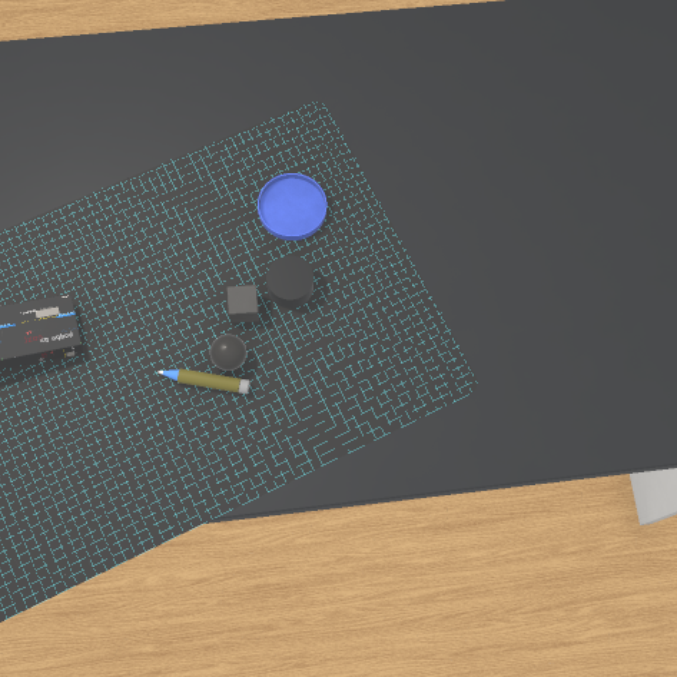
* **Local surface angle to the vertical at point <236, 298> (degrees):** 90
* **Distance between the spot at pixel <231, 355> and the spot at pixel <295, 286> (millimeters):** 115
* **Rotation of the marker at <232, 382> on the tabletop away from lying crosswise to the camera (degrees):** 9
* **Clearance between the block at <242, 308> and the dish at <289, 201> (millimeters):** 78
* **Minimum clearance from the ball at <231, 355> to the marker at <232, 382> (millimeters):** 7
